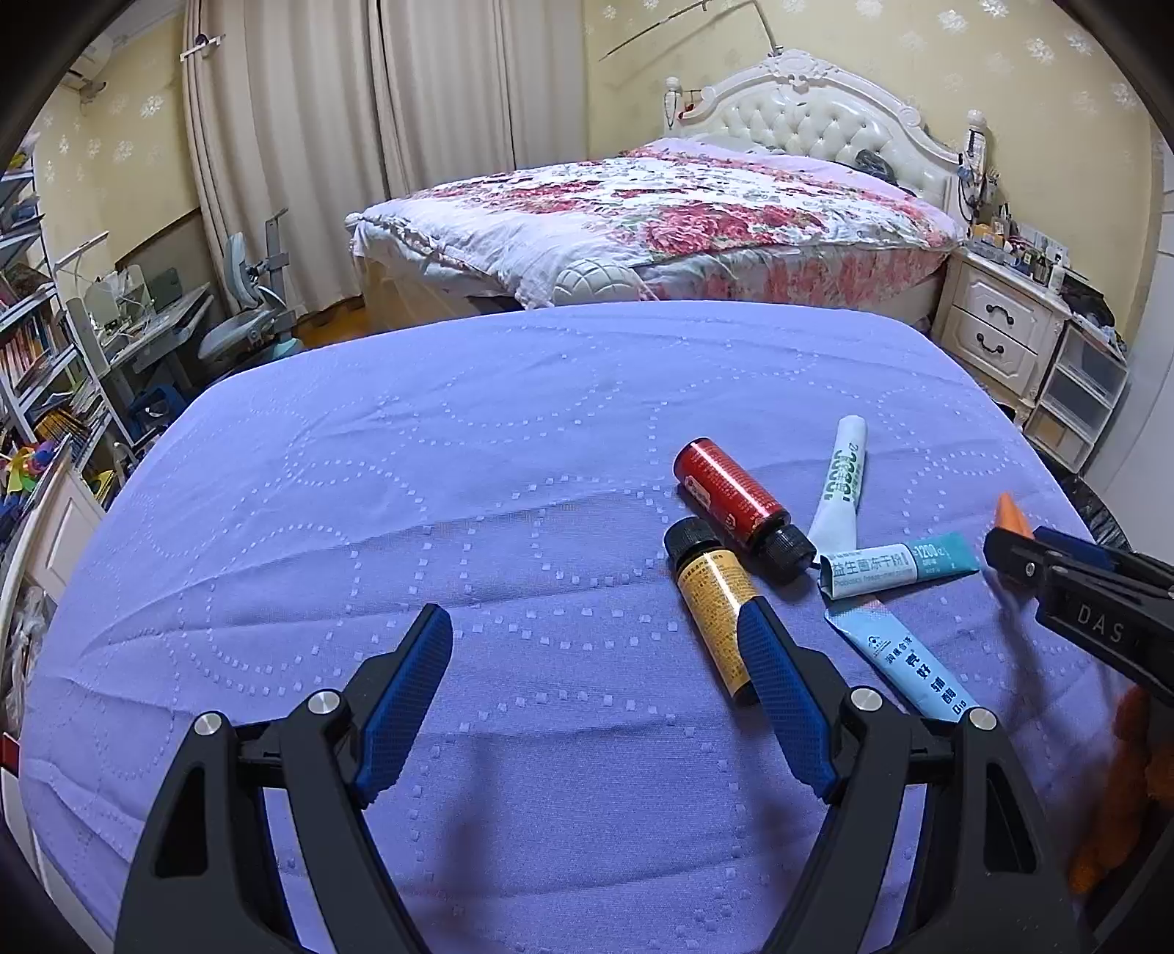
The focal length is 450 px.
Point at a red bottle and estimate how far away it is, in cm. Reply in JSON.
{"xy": [706, 472], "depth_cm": 18.4}
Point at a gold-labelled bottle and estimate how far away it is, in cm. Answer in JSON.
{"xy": [711, 577], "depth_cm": 14.6}
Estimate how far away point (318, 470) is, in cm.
23.3
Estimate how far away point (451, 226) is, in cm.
67.7
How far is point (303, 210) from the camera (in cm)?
172.4
